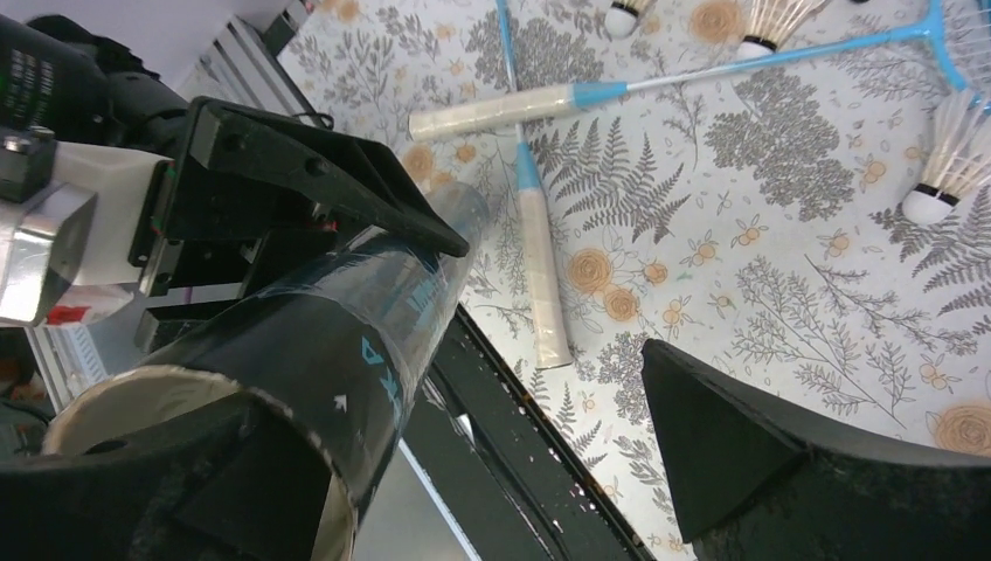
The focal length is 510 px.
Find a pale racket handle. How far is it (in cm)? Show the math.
Pixel: (555, 99)
Edges: (410, 128), (625, 86)
Apparent size = sqrt((625 - 410)^2 + (128 - 86)^2) = 219 px
Actual size ≈ 20.0 cm
Depth = focal length * actual size / apparent size = 510 * 20.0 / 219 = 46.6 cm
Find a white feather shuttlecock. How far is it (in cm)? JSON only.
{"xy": [958, 164], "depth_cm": 32.6}
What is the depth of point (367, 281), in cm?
17.5
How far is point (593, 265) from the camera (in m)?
0.448
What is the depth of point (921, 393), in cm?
35.1
